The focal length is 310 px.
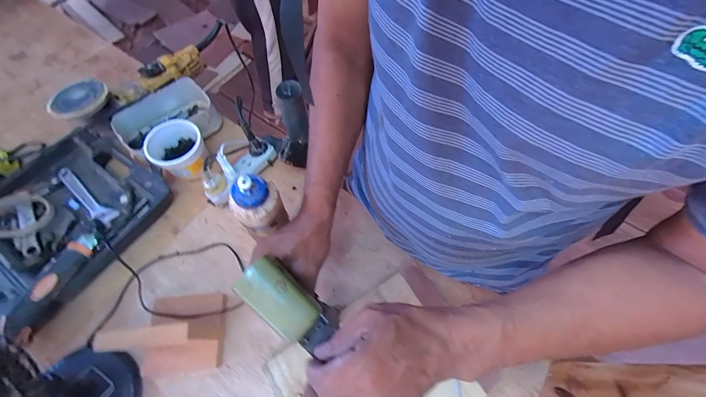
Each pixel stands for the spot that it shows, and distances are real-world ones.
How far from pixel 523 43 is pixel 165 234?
571mm

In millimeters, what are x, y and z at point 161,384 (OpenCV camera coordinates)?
(-265, 258, 423)

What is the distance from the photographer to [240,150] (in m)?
0.568

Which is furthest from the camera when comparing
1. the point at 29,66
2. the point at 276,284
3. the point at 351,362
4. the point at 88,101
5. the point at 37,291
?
the point at 29,66

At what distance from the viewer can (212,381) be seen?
1.422 feet

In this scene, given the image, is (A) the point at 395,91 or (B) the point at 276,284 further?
(B) the point at 276,284

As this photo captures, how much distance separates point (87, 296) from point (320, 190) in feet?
1.437

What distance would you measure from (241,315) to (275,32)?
101.6 centimetres

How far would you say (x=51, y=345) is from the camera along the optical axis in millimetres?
447

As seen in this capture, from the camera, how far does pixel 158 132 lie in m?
0.543

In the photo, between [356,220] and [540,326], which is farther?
[356,220]

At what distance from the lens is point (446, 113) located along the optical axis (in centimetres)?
22.8

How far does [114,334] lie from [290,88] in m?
0.446

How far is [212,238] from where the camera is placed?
0.529 meters

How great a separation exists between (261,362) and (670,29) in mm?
517

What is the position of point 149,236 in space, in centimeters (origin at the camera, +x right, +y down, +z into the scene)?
(-35.2, 6.6, 52.8)

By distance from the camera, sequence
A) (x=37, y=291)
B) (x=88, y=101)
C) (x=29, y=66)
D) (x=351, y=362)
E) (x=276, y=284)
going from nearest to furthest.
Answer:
(x=351, y=362) < (x=276, y=284) < (x=37, y=291) < (x=88, y=101) < (x=29, y=66)

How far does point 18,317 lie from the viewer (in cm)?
41.9

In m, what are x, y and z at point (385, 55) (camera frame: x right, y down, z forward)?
(0.025, -0.109, 0.234)

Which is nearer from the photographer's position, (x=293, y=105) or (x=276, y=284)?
(x=276, y=284)

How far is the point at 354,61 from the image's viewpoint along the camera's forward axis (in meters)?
0.361

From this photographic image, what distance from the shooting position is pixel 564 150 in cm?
18.2

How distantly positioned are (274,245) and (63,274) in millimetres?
358
